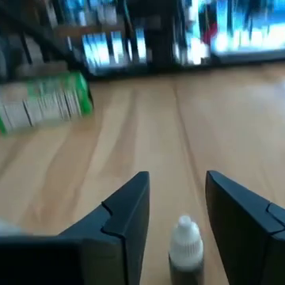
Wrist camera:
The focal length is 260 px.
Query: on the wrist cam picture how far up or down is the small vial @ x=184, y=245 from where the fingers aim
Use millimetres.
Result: down: 34
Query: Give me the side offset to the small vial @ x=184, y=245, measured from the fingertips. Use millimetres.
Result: right: 2
